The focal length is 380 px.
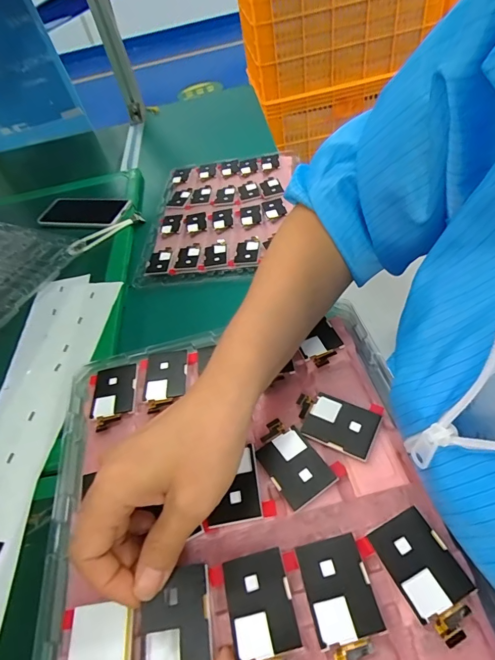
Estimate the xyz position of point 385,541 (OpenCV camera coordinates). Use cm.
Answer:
(7.8, 12.0, 21.6)

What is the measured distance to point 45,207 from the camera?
0.67 meters

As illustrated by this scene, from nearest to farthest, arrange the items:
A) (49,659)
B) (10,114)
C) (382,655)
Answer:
(382,655) → (49,659) → (10,114)

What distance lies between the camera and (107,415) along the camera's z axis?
11.80 inches

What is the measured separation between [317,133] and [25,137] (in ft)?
3.35

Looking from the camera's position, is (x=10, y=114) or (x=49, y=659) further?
(x=10, y=114)

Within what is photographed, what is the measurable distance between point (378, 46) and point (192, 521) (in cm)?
163.4

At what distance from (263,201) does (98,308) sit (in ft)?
1.02

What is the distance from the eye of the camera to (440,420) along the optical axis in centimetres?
17.3

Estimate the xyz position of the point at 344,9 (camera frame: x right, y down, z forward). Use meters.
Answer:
(0.315, -1.037, 1.240)

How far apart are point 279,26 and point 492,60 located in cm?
139.5

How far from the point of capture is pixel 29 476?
0.38 meters

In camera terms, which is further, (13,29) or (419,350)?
(13,29)

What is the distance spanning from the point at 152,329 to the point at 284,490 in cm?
31.9

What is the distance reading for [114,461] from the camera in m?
0.20

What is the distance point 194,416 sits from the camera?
204mm

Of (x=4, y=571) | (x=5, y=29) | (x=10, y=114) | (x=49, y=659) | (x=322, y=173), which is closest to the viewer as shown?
(x=49, y=659)

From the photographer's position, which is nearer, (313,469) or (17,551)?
(313,469)

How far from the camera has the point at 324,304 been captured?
11.74 inches

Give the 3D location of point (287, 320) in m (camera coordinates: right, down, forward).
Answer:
(0.027, -0.006, 0.258)

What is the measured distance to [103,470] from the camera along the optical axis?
0.20 meters

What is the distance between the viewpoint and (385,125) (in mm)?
240

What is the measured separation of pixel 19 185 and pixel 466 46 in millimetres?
1070
